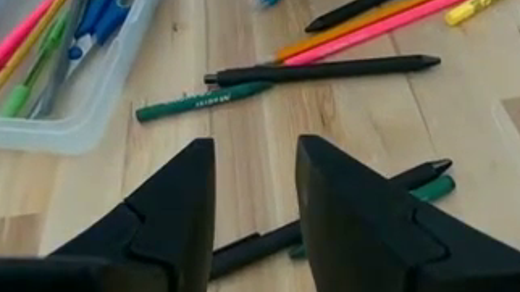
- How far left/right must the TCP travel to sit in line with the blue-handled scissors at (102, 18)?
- 95 mm left
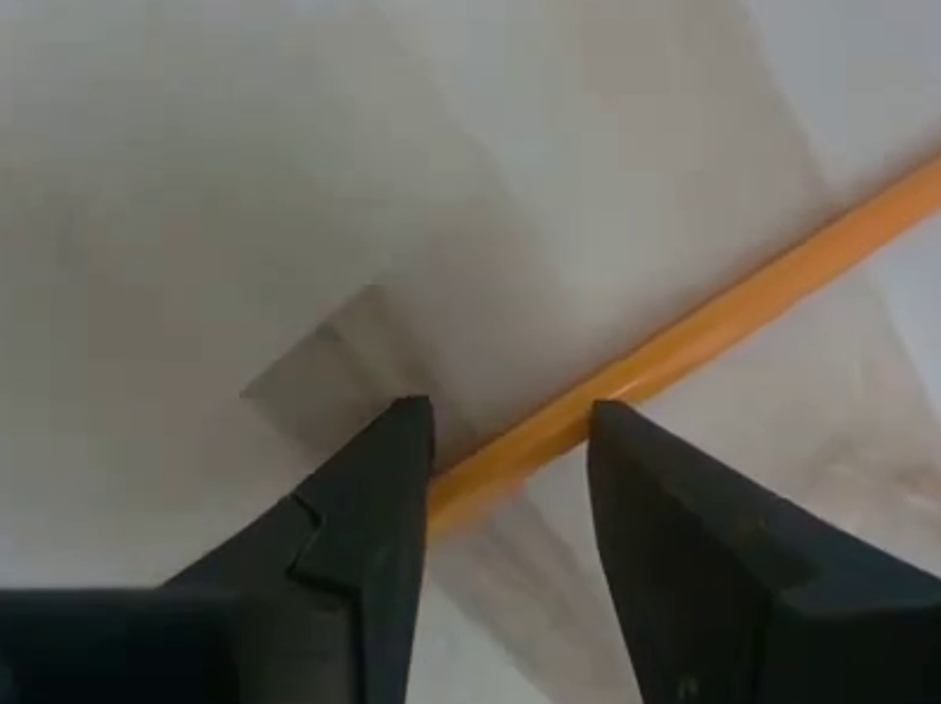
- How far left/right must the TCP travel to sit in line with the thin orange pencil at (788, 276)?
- 43 mm right
